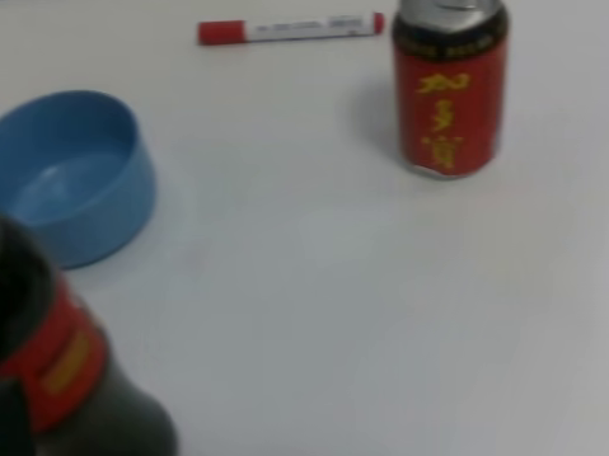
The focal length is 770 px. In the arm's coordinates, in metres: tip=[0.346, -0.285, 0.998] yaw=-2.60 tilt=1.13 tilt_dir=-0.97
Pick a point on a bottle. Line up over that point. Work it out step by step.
Bottle: pixel (15, 367)
Going straight down, the gripper lands: below the image
Gap right in the image ≈ -0.118 m
Gap up in the image ≈ 0.086 m
Image right, in the arm's axes = (cos(yaw), sin(yaw)) = (cos(-2.60), sin(-2.60)) = (-0.857, -0.516)
Image up, in the arm's axes = (-sin(yaw), cos(yaw)) = (0.516, -0.857)
Move = gap right * image right + gap up * image up = -0.118 * (-0.857, -0.516) + 0.086 * (0.516, -0.857) = (0.146, -0.013) m
New position = tip + move = (0.346, -0.285) + (0.146, -0.013) = (0.492, -0.298) m
Length of the move = sqrt(0.146^2 + (-0.013)^2) = 0.147 m
Lined up to begin with (within 0.02 m)? 0.147 >= 0.02, so no
